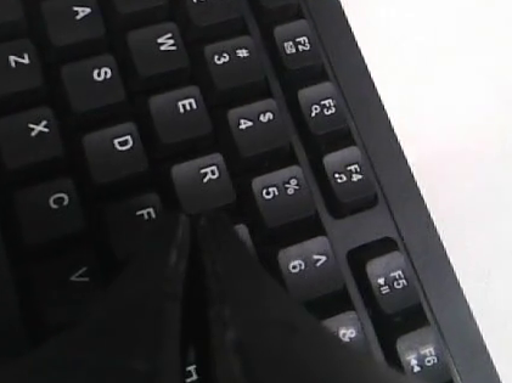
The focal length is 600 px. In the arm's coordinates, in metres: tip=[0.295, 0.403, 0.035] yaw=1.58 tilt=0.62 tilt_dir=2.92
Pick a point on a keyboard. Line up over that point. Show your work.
Keyboard: at (57, 57)
Where the gripper would land: (171, 284)
Gap right in the image ≈ -0.029 m
Gap up in the image ≈ 0.055 m
Image right, in the arm's axes = (cos(yaw), sin(yaw)) = (cos(1.58), sin(1.58)) = (-0.009, 1.000)
Image up, in the arm's axes = (-sin(yaw), cos(yaw)) = (-1.000, -0.009)
Move = gap right · image right + gap up · image up = -0.029 · (-0.009, 1.000) + 0.055 · (-1.000, -0.009) = (-0.055, -0.029) m
Target = tip + move = (0.295, 0.403) + (-0.055, -0.029) = (0.240, 0.374) m
Distance to move = √((-0.055)² + (-0.029)²) = 0.062 m
Lined up before the move (within 0.02 m)? 0.062 ≥ 0.02, so no
